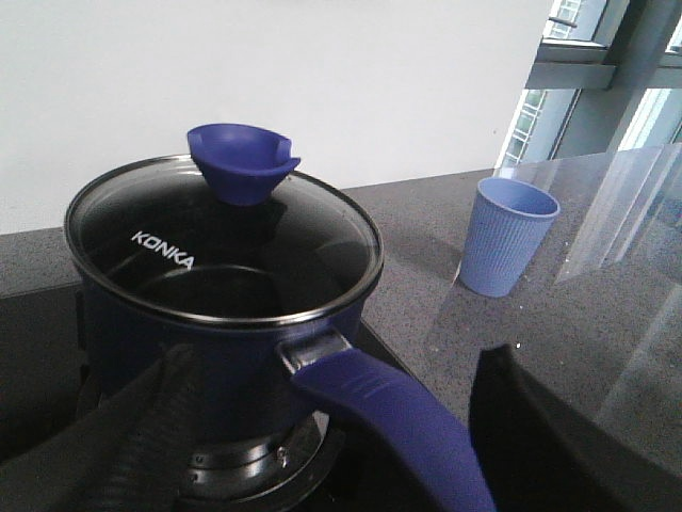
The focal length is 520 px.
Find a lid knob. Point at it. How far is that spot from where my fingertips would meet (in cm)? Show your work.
Where the fingertips would meet: pixel (339, 384), depth ≈ 11.6 cm
Lid knob: pixel (228, 152), depth ≈ 27.6 cm
Forward = object depth − fingertip depth = 27.6 − 11.6 = 16.0 cm
Right of the fingertips ≈ -5.9 cm
Down from the fingertips ≈ -7.7 cm
Distance = √(forward² + right² + down²) = √(16.0² + (-5.9)² + (-7.7)²) = 18.7 cm
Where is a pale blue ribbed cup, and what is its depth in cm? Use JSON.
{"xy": [513, 213], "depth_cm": 48.0}
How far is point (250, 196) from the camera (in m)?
0.257
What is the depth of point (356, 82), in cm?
61.5
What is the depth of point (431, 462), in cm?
16.9
